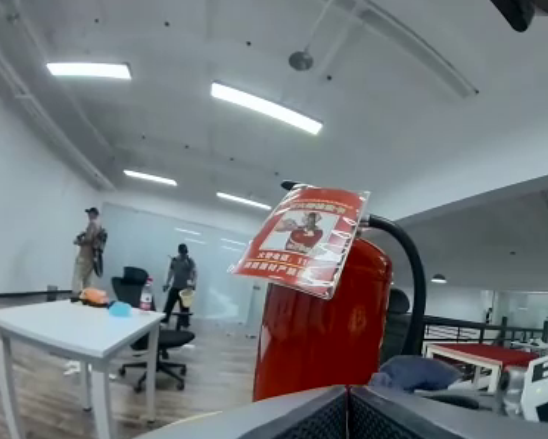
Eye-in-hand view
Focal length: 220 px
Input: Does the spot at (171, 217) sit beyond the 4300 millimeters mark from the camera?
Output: yes
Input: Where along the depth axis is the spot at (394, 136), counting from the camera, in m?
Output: The camera is 3.068 meters from the spot at (394, 136).
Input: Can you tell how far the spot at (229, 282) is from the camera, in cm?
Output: Around 561.0 centimeters.
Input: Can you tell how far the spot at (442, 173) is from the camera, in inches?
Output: Roughly 77.8 inches from the viewpoint.
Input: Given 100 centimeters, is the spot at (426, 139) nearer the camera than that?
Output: no
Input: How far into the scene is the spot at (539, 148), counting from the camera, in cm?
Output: Depth: 96.6 centimeters.
